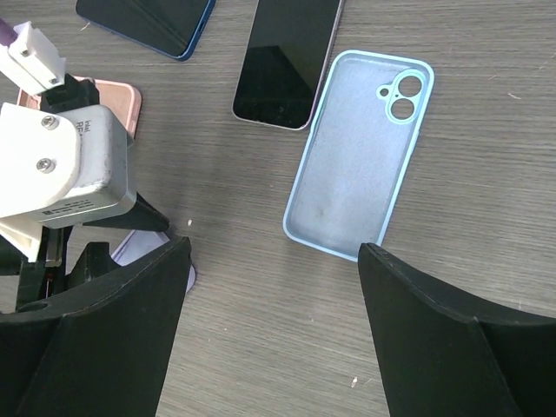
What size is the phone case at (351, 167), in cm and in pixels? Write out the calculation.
Actual span ≈ 15.2 cm
Endpoints: (324, 251), (389, 56)
Span in the image = sqrt((389 - 324)^2 + (251 - 56)^2) = 206 px
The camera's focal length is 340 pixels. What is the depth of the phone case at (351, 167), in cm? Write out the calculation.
Depth = focal length * actual span / span in the image = 340 * 15.2 / 206 = 25.1 cm
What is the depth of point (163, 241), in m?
0.31
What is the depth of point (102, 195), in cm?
14.4
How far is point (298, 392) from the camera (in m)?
0.26
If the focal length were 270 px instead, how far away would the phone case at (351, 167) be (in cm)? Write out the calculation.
Depth = focal length * actual span / span in the image = 270 * 15.2 / 206 = 19.9 cm
